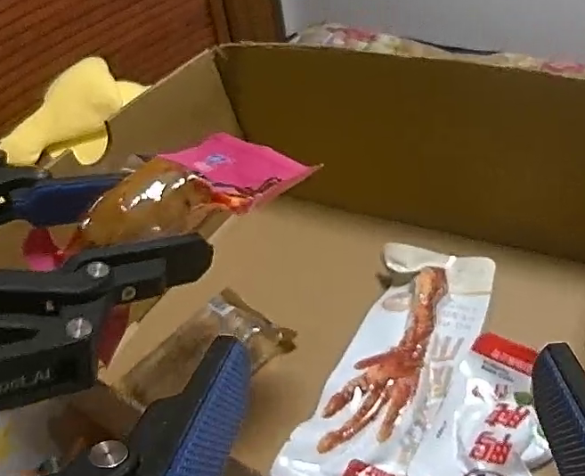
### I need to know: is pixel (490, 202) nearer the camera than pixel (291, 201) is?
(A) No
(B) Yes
(B)

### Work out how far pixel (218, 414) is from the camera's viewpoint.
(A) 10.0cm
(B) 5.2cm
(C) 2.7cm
(A)

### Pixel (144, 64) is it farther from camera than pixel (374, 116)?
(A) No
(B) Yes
(B)

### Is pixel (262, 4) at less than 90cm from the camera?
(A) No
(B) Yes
(A)

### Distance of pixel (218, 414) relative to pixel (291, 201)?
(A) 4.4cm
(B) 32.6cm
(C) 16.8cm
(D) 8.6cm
(B)

